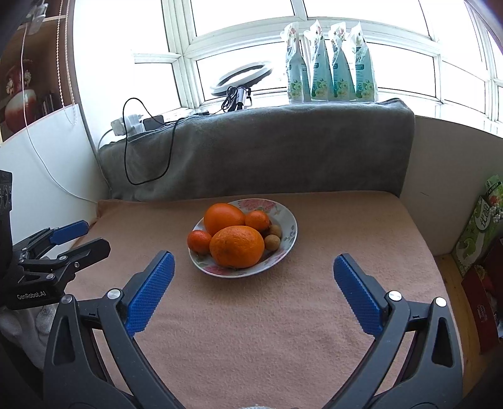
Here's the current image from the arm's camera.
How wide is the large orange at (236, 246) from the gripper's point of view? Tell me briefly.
Approximately 72 mm.
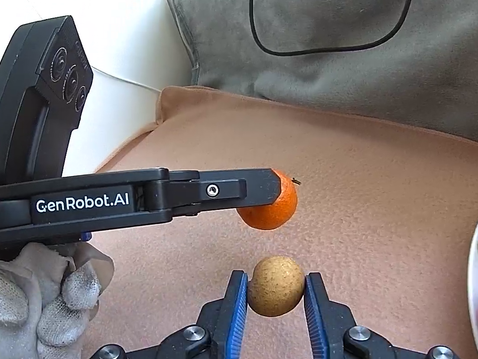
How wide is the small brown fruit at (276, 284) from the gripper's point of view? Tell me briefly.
Approximately 23 mm.
